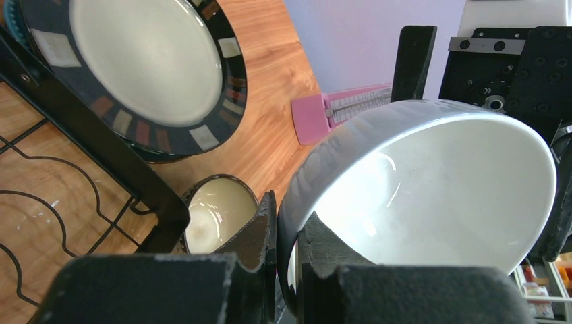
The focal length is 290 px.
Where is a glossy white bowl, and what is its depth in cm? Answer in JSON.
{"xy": [425, 180], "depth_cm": 15.3}
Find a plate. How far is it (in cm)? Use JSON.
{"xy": [144, 55], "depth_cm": 28.2}
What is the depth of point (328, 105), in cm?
55.5
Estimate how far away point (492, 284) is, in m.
0.03
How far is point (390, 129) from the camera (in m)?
0.09
